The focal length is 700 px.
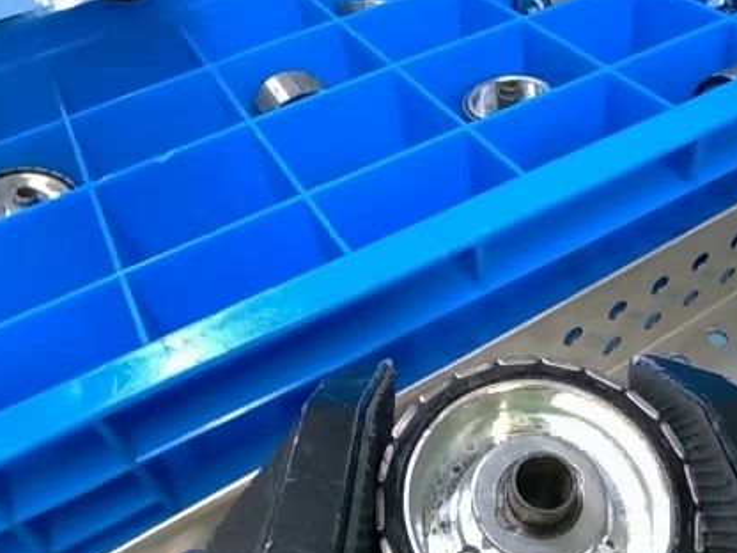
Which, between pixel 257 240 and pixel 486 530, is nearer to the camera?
pixel 486 530

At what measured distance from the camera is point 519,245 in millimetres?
168

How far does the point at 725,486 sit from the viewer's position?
65mm

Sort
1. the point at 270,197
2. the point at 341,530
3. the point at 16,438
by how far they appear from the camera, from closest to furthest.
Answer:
1. the point at 341,530
2. the point at 16,438
3. the point at 270,197

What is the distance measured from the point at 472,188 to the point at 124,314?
0.108 metres

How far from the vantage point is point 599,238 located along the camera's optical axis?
6.95 inches

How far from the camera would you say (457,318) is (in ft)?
0.558

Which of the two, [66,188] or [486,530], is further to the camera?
[66,188]

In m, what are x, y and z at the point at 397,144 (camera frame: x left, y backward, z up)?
(-0.011, -0.259, 0.048)

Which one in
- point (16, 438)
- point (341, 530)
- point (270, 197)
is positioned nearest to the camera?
point (341, 530)

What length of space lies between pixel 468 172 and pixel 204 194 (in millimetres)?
87

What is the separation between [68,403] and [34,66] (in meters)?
0.190

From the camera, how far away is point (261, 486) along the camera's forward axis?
7.0cm

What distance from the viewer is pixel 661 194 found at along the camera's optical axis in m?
0.181

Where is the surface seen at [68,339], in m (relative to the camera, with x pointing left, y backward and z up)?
(0.080, -0.193, -0.017)

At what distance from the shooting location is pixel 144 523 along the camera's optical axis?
166mm

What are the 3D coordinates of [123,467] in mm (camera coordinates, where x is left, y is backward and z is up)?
(52, -149, -40)

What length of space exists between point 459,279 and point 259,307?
0.048m

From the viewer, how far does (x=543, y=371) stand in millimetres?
82

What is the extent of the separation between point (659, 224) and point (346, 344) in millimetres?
98

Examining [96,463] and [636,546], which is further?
[96,463]

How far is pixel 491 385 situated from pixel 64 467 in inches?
4.09

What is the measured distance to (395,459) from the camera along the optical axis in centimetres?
7.7
